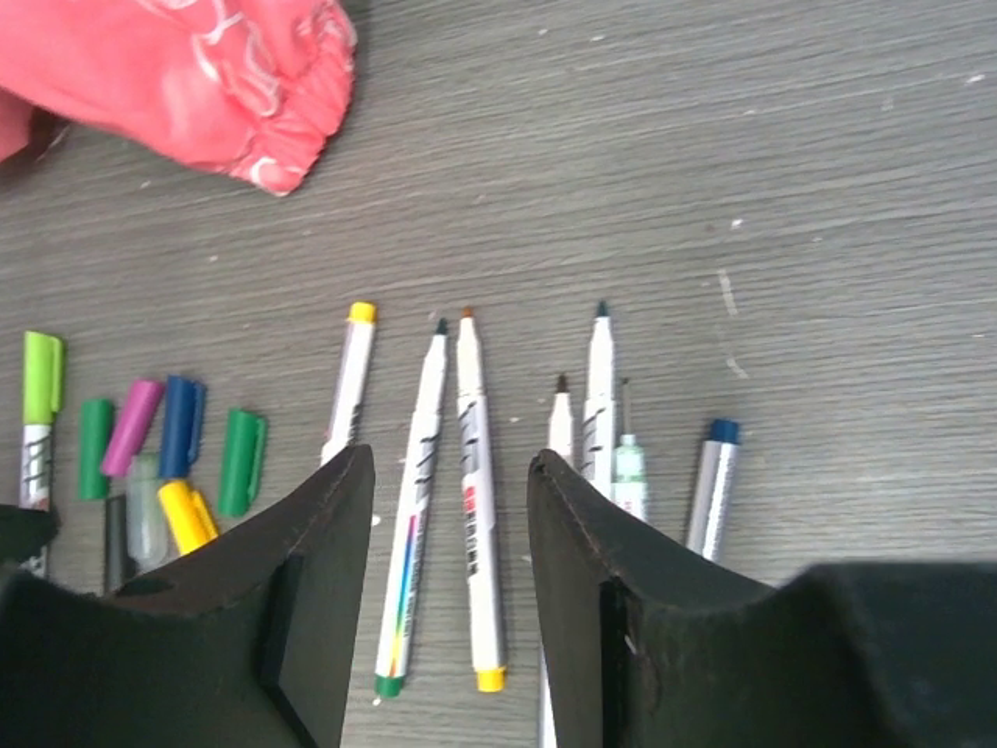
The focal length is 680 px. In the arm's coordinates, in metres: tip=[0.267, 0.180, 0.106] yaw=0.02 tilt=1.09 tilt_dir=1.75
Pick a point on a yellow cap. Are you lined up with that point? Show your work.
Yellow cap: pixel (488, 677)
Going straight down, the gripper lands at: (523, 482)
Error right in the image ~ -0.012 m
Error up in the image ~ -0.064 m
Image right, in the arm's axes = (cos(yaw), sin(yaw)) = (cos(0.02), sin(0.02)) = (1.000, 0.020)
Image up, in the arm's axes = (-sin(yaw), cos(yaw)) = (-0.020, 1.000)
Move = error right * image right + error up * image up = -0.012 * (1.000, 0.020) + (-0.064) * (-0.020, 1.000) = (-0.011, -0.064) m
Target = tip + move = (0.267, 0.180) + (-0.011, -0.064) = (0.256, 0.116) m
Length of the move = sqrt((-0.011)**2 + (-0.064)**2) = 0.065 m
Lined up (within 0.02 m)? 0.065 >= 0.02, so no
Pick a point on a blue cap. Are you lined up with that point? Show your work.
Blue cap: pixel (184, 390)
Going straight down, the gripper lands at: (523, 482)
Error right in the image ~ -0.134 m
Error up in the image ~ 0.038 m
Image right, in the arm's axes = (cos(yaw), sin(yaw)) = (cos(0.02), sin(0.02)) = (1.000, 0.020)
Image up, in the arm's axes = (-sin(yaw), cos(yaw)) = (-0.020, 1.000)
Move = error right * image right + error up * image up = -0.134 * (1.000, 0.020) + 0.038 * (-0.020, 1.000) = (-0.135, 0.035) m
Target = tip + move = (0.267, 0.180) + (-0.135, 0.035) = (0.132, 0.215) m
Length of the move = sqrt((-0.135)**2 + 0.035**2) = 0.139 m
Lined up (within 0.02 m)? 0.139 >= 0.02, so no
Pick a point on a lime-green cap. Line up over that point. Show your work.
Lime-green cap: pixel (42, 346)
Going straight down, the gripper lands at: (523, 482)
Error right in the image ~ -0.209 m
Error up in the image ~ 0.060 m
Image right, in the arm's axes = (cos(yaw), sin(yaw)) = (cos(0.02), sin(0.02)) = (1.000, 0.020)
Image up, in the arm's axes = (-sin(yaw), cos(yaw)) = (-0.020, 1.000)
Move = error right * image right + error up * image up = -0.209 * (1.000, 0.020) + 0.060 * (-0.020, 1.000) = (-0.210, 0.056) m
Target = tip + move = (0.267, 0.180) + (-0.210, 0.056) = (0.057, 0.236) m
Length of the move = sqrt((-0.210)**2 + 0.056**2) = 0.217 m
Lined up already (within 0.02 m)? 0.217 >= 0.02, so no
